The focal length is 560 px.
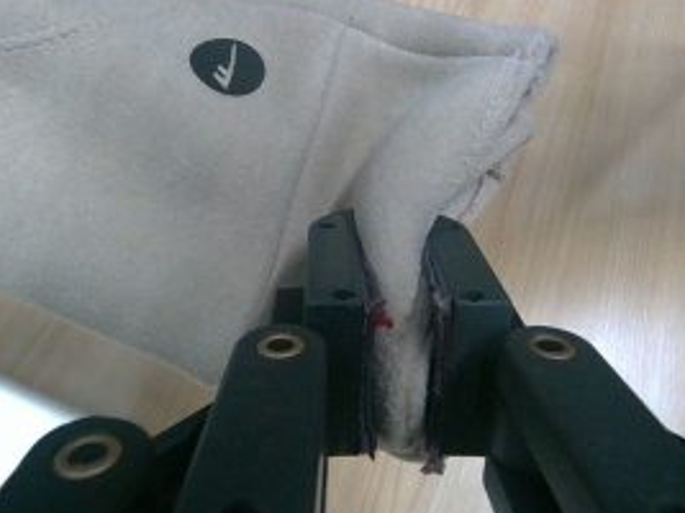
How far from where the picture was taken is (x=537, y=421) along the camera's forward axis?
6.2cm

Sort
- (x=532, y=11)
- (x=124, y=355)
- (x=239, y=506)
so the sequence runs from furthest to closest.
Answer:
(x=532, y=11), (x=124, y=355), (x=239, y=506)

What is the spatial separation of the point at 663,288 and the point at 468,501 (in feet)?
0.537

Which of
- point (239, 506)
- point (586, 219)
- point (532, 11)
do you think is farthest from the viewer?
point (532, 11)

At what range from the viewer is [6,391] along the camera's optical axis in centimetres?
29.0

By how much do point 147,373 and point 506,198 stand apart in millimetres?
233

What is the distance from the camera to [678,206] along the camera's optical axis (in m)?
0.342

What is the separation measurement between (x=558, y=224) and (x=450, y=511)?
0.175 meters

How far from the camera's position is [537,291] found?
0.318m

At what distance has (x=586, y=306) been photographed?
313mm

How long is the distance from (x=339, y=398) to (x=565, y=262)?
0.913 ft

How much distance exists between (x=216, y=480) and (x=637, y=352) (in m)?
0.304

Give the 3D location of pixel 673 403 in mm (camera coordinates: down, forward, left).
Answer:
(76, 290, -170)

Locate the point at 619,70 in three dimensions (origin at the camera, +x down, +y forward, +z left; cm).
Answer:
(-13.1, 38.9, -19.4)

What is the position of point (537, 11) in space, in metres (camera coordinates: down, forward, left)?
(-0.184, 0.414, -0.146)

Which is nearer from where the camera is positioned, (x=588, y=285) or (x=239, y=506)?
(x=239, y=506)

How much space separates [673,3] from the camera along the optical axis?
0.416 m

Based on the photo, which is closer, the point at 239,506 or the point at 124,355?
the point at 239,506

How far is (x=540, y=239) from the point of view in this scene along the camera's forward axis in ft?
1.089

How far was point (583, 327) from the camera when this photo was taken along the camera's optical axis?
30.8cm

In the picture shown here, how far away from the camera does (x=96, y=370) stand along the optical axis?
0.298m

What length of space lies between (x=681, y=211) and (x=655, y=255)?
3.7 cm

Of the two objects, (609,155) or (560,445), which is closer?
(560,445)
